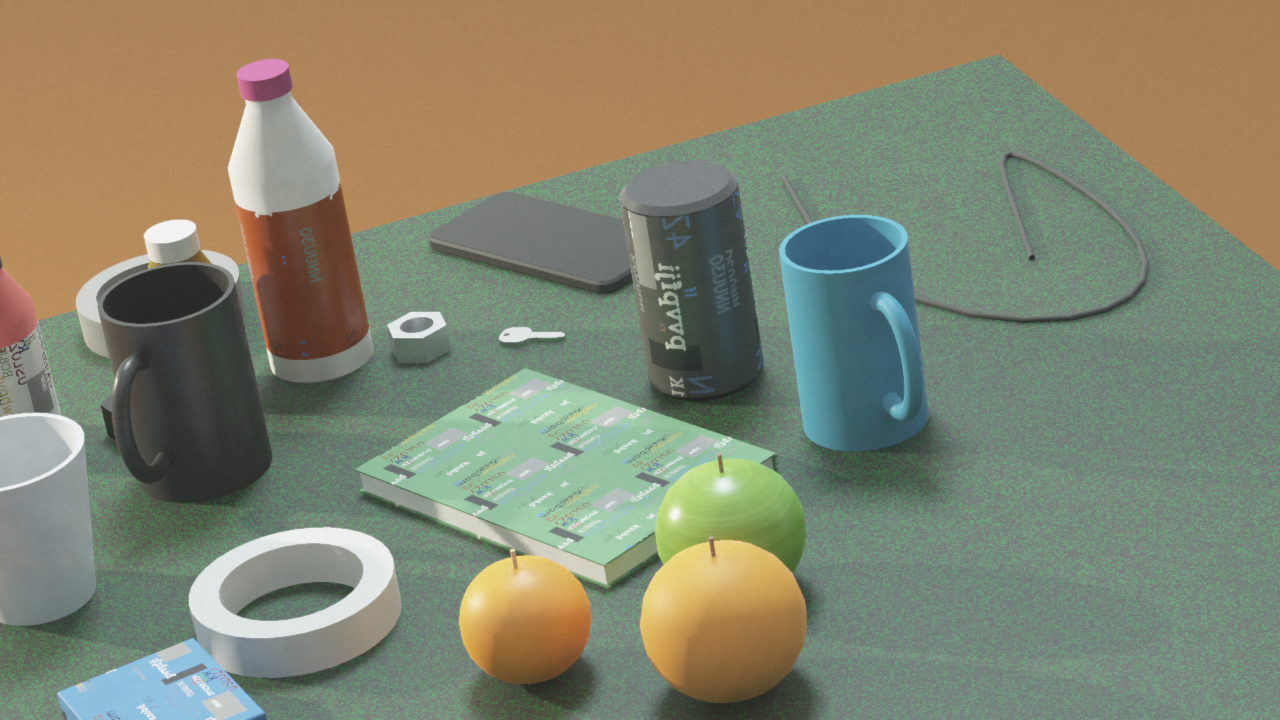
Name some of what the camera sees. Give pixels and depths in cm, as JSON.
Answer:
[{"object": "bottle", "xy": [296, 233], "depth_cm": 205.8}, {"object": "mug", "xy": [184, 383], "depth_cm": 195.9}]

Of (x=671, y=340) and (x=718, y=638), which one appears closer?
(x=718, y=638)

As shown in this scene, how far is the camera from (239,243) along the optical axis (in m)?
4.189

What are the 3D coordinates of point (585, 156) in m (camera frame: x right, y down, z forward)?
(-0.065, -0.242, 4.267)

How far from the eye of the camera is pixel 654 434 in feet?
6.417

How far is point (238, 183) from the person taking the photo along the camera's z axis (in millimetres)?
2055

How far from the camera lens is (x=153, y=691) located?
5.800 ft

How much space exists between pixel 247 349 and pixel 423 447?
113mm

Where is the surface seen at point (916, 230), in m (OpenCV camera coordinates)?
(0.167, -0.078, 2.166)

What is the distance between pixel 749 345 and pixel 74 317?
467 mm

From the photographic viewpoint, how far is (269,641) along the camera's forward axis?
1.806m

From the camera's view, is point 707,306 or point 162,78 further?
point 162,78

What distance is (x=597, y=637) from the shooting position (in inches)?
71.13

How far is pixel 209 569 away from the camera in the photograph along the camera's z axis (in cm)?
187.5

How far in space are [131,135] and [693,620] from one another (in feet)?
9.628

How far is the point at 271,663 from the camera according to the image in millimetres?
1813

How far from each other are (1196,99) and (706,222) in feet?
7.535

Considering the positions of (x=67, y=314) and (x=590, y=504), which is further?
(x=67, y=314)
